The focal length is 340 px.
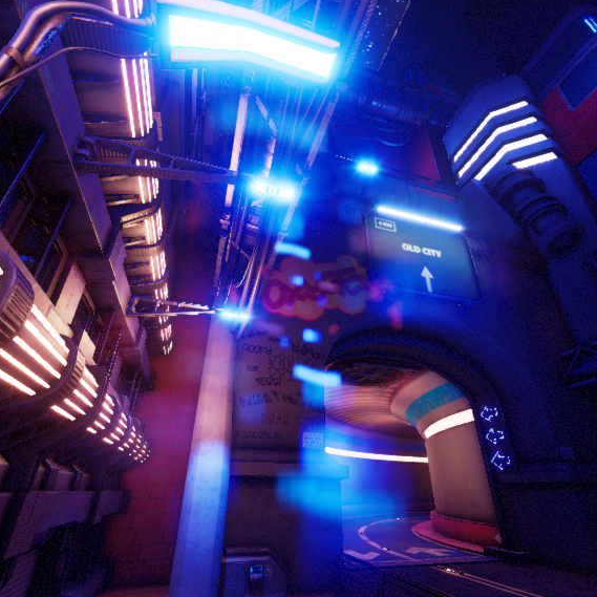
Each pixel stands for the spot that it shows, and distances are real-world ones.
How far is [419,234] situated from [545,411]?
12.5m

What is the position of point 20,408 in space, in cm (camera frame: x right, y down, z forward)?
(-327, 130, 398)

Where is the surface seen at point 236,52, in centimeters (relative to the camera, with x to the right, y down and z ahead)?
(-48, -191, 266)

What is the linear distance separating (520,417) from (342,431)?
1228 inches

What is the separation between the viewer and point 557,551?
16.3 m

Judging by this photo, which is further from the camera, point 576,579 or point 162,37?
point 576,579

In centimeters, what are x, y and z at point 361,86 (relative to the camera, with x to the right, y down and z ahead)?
(731, -2442, 3905)

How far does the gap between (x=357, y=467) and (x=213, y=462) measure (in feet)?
159

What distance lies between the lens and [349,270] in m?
19.4

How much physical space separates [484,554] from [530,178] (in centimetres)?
2460

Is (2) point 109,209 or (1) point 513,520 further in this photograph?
(1) point 513,520

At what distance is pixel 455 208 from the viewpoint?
27876mm

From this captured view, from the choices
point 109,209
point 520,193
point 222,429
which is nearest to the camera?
point 109,209

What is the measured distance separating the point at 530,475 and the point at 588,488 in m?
2.41

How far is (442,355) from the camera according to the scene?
21717 millimetres

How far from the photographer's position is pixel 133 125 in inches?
239

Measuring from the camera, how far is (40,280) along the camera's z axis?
229 inches

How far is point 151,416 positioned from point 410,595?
12.1 meters

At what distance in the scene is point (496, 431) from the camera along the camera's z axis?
2125 centimetres

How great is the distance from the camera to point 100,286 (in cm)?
754

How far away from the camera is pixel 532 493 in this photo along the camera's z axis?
1802cm

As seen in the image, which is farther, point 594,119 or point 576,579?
point 594,119

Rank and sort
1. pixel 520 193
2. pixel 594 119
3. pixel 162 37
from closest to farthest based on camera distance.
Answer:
pixel 162 37 → pixel 520 193 → pixel 594 119
